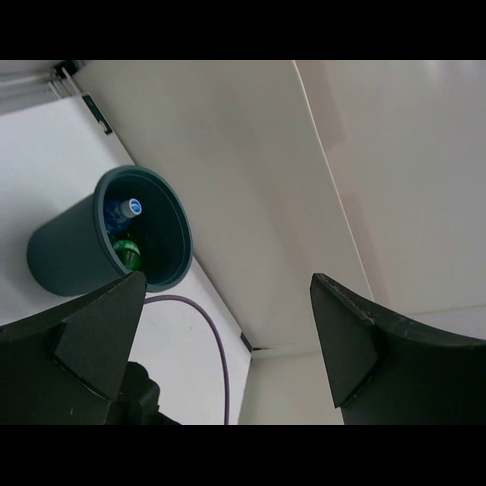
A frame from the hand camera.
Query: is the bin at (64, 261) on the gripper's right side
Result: no
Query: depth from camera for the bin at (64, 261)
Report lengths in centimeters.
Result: approx. 49.6 centimetres
